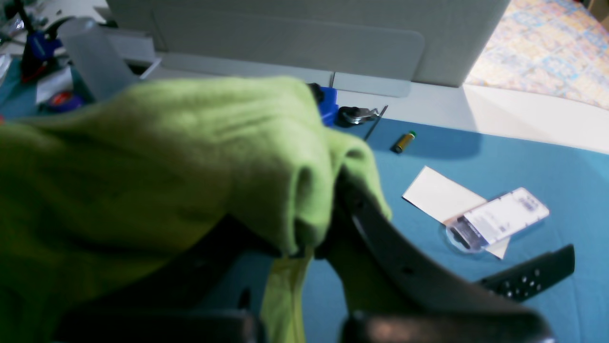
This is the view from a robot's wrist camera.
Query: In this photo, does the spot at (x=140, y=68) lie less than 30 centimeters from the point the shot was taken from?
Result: no
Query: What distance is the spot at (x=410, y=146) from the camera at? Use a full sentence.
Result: The distance from the camera to the spot at (x=410, y=146) comes out to 39.5 centimeters.
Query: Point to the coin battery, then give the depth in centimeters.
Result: The camera can't see the coin battery from here.
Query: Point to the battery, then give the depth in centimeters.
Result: (x=404, y=142), 39.4 centimeters
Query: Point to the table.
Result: (x=523, y=162)
